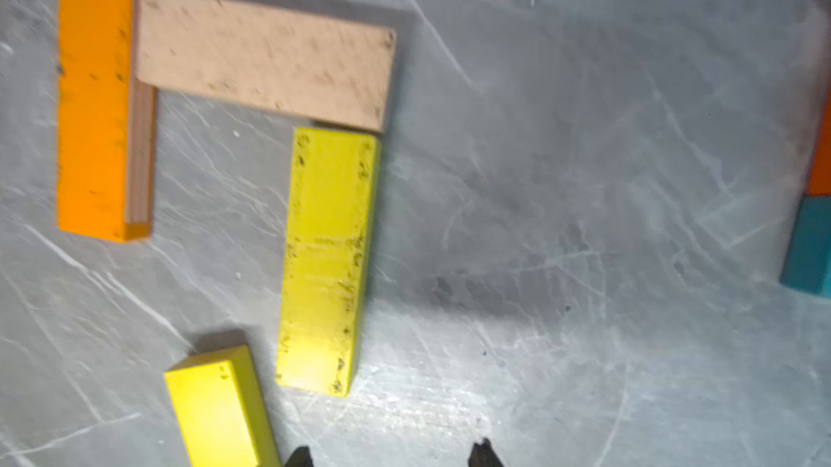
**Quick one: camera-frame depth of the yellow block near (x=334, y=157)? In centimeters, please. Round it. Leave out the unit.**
13

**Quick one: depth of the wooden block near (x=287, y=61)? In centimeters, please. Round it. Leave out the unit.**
12

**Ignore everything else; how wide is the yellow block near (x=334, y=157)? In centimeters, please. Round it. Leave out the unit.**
3

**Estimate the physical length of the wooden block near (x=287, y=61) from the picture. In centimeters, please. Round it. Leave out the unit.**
9

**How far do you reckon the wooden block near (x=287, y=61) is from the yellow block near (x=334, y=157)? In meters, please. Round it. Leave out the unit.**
0.03

